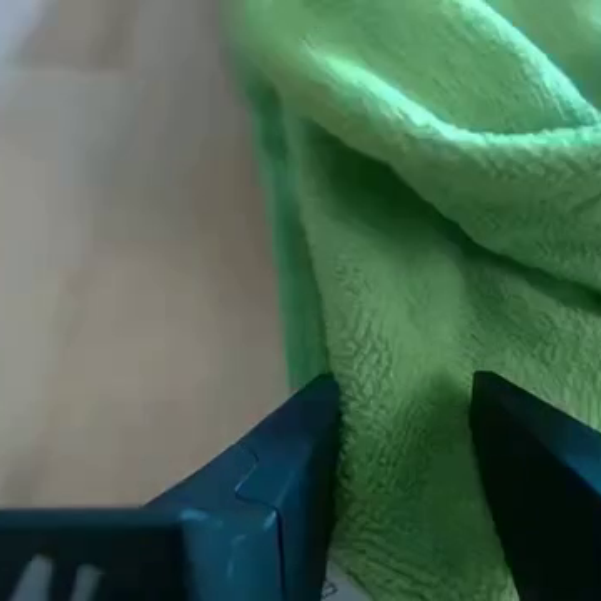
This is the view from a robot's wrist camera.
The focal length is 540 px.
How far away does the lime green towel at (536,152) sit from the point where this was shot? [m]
0.10
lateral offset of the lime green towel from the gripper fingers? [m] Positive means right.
+0.02
